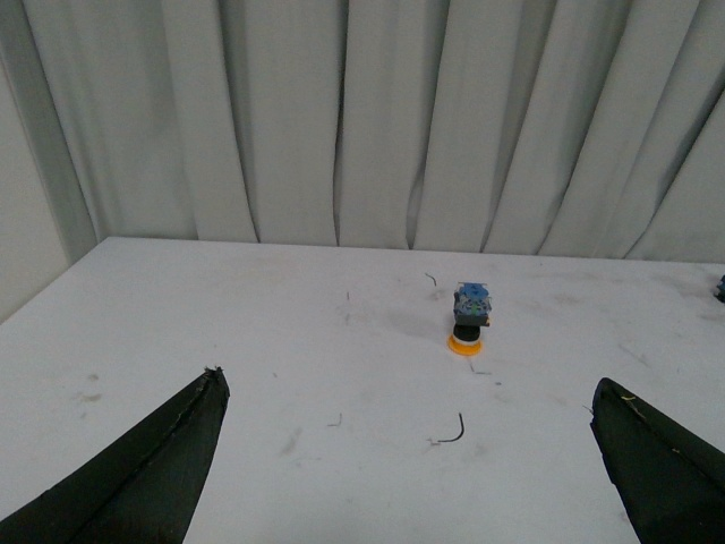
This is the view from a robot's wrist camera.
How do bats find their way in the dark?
Many bats make high-pitched calls and listen for the echoes.
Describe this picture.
Two dark gripper fingers reach over a scuffed white table, where a small blue and black part with an orange-yellow end lies in front of a pale grey curtain.
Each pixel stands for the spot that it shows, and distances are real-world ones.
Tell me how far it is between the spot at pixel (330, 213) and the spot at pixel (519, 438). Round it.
Looks like 40cm.
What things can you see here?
Table, curtain, gripper fingers, small blue-and-orange part, dark bits of wire or thread, dark object at right edge
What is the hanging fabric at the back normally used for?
Covering a window or screening an area
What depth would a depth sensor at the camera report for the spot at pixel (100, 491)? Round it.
6cm or so.
